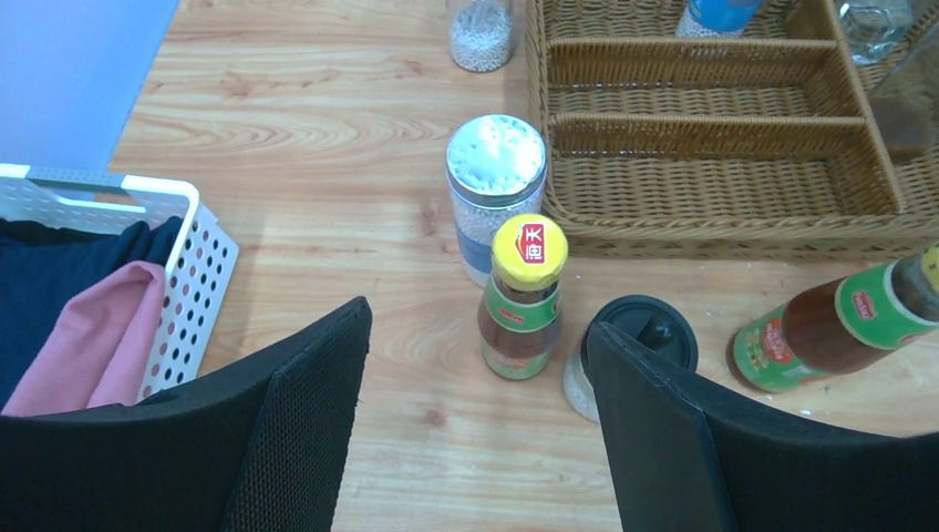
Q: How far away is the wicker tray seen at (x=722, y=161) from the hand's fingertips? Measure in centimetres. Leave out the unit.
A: 37.6
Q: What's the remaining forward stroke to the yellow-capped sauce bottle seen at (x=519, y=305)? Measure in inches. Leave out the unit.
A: 2.0
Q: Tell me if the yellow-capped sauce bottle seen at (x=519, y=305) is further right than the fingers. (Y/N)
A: Y
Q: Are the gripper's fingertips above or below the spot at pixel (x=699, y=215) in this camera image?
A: below
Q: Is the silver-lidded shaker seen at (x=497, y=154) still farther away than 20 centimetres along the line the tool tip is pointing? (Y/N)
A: N
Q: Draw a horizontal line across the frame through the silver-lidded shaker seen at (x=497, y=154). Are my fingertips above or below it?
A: below
